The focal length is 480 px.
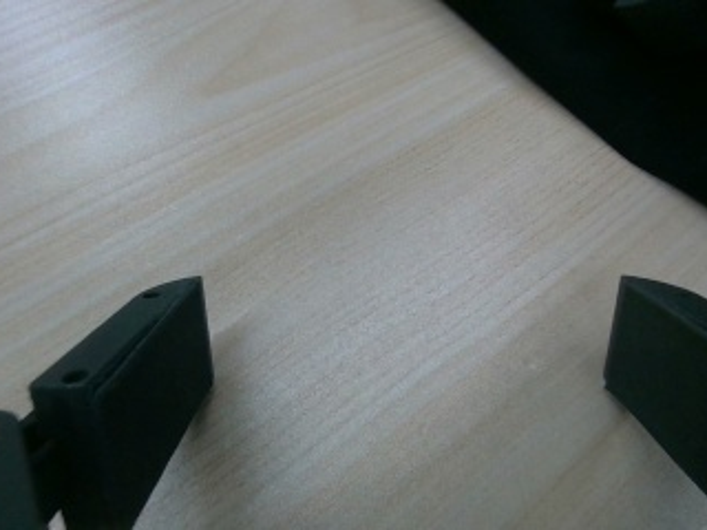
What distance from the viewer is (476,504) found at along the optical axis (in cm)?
9.9

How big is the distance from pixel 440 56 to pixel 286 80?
52mm

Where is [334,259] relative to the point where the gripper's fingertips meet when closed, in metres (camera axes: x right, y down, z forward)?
(-0.018, -0.009, 0.012)

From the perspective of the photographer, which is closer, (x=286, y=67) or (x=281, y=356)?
(x=281, y=356)

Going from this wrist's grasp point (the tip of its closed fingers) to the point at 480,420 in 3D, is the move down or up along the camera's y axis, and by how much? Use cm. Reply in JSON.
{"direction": "down", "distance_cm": 2.7}

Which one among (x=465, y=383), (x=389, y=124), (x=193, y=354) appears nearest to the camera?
(x=193, y=354)

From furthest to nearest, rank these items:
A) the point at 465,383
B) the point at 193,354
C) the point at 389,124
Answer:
the point at 389,124 > the point at 465,383 > the point at 193,354

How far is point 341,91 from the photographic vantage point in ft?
0.49

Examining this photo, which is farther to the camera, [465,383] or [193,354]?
[465,383]

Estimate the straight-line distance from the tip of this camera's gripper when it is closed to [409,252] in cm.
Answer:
1.6

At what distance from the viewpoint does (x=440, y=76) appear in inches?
6.05

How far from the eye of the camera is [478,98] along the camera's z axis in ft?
0.49

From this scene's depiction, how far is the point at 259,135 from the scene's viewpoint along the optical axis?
14.3cm

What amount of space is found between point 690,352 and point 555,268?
0.05 meters

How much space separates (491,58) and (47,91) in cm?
14.2

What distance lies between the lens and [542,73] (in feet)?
0.51

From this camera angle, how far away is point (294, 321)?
11.8cm

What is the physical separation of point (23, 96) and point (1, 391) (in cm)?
9.3

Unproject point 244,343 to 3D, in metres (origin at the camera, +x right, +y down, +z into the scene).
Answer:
(-0.026, 0.019, 0.115)

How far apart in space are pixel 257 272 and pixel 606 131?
0.369 ft

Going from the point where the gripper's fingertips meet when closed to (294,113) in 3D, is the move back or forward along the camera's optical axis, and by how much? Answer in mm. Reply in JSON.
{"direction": "forward", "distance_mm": 33}

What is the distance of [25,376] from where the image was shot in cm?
11.1

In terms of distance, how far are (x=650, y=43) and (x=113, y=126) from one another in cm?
16.7

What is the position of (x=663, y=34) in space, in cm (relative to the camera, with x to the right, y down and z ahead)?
(9.3, -6.9, 13.9)

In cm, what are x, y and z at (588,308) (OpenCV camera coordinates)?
(5.9, 1.1, 11.8)

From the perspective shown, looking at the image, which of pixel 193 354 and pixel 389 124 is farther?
pixel 389 124

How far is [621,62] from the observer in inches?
5.91
